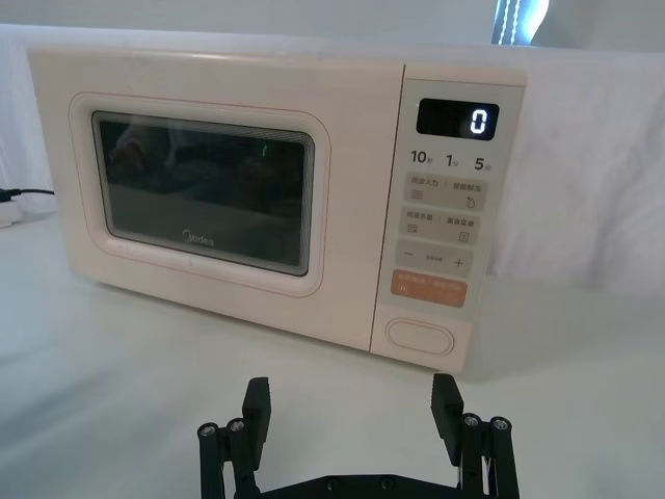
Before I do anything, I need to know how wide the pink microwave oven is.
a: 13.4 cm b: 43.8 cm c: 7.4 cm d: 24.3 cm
d: 24.3 cm
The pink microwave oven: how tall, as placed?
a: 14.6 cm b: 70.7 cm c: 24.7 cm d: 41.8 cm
c: 24.7 cm
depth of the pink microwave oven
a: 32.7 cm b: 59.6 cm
a: 32.7 cm
